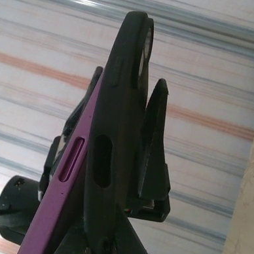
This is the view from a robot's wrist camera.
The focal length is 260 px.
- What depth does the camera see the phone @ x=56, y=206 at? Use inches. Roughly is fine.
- 3 inches.
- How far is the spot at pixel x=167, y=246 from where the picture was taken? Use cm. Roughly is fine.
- It's about 72 centimeters away.
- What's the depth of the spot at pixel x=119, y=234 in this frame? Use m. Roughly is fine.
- That's 0.07 meters.
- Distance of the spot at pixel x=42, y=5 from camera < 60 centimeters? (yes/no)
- No
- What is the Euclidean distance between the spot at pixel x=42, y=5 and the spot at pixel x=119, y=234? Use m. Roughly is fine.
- Straight line: 0.86 meters.
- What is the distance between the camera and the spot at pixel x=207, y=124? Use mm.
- It's 762 millimeters away.
